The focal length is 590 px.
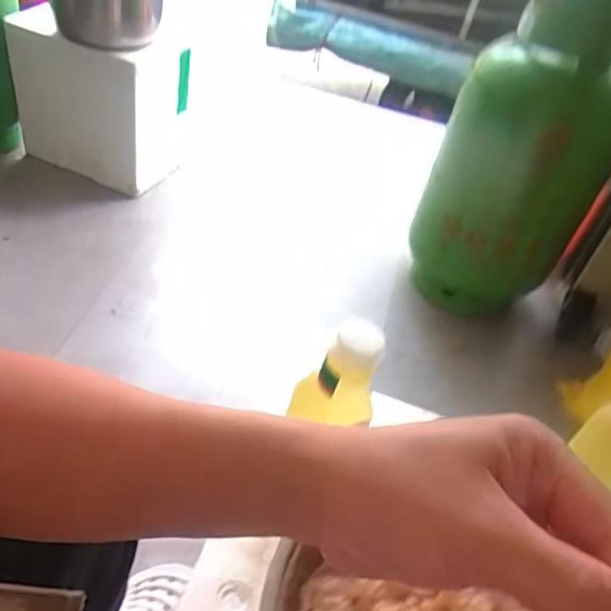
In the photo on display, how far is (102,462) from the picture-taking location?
10.41 inches

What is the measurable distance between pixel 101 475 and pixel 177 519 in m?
0.042

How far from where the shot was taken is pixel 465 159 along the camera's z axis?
1251 millimetres

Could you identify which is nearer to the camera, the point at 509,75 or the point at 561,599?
the point at 561,599

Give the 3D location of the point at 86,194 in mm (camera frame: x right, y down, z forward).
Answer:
(-614, -307, 1598)

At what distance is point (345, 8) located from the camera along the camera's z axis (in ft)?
8.122

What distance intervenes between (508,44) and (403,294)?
56.0cm

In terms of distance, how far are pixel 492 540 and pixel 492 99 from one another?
1.093 metres

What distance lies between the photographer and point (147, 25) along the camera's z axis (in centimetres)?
164.0

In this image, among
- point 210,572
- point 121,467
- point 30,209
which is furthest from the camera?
point 30,209

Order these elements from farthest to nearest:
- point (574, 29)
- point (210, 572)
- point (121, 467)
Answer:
1. point (574, 29)
2. point (210, 572)
3. point (121, 467)

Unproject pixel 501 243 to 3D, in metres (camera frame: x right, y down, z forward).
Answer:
(0.394, -0.124, 1.317)

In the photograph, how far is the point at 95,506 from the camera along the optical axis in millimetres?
265

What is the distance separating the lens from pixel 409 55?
2.520m

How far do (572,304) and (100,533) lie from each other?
4.196ft

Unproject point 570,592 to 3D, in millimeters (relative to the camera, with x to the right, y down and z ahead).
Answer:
(79, 88, 191)

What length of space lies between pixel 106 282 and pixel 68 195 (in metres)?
0.428

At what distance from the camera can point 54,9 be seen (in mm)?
1432

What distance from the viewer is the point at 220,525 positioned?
26.0 cm

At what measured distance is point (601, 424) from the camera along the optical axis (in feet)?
1.881

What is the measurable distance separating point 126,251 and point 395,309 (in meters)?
0.664

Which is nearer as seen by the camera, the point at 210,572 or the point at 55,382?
the point at 55,382

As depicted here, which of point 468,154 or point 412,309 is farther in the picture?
point 412,309
